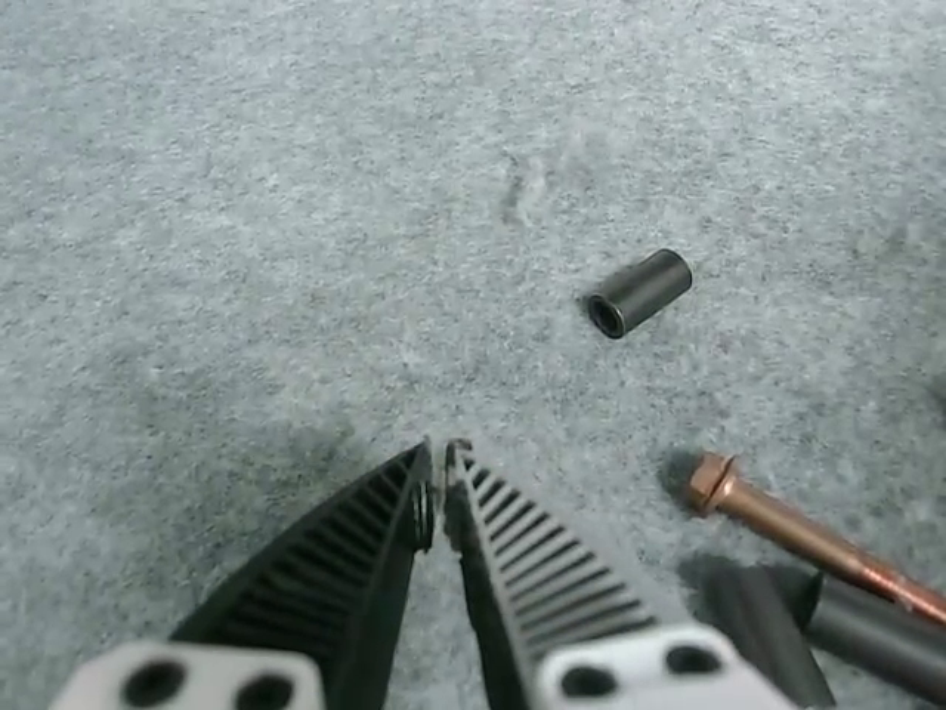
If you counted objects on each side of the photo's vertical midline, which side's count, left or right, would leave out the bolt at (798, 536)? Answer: Left
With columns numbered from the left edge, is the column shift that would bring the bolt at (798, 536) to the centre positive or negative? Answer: Negative
